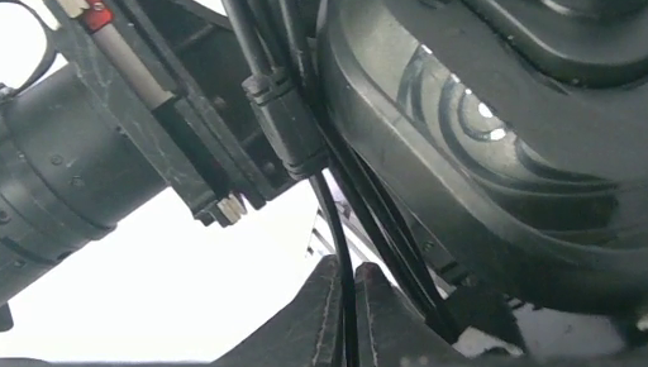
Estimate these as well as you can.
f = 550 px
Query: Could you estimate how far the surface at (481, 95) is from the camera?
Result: In camera coordinates, the surface at (481, 95) has a depth of 8.4 centimeters.
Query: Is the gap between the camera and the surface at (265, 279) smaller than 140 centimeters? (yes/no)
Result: yes
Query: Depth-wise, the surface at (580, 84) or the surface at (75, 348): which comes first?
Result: Of the surface at (580, 84) and the surface at (75, 348), the camera is closer to the surface at (580, 84).
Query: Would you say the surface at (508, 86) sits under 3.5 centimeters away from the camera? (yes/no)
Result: no
